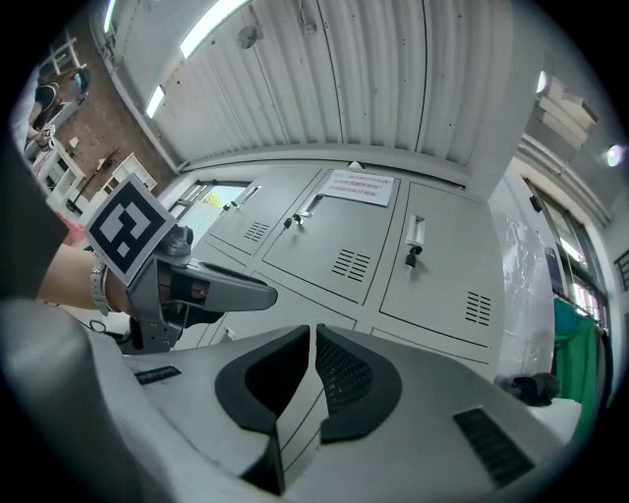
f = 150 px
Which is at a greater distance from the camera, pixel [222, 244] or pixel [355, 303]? pixel [222, 244]
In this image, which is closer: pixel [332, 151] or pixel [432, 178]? pixel [432, 178]
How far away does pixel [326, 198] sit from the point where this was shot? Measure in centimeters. 42.6
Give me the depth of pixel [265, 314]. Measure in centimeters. 28.4
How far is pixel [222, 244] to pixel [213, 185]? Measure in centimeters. 305.9
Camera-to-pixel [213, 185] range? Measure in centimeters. 254.2
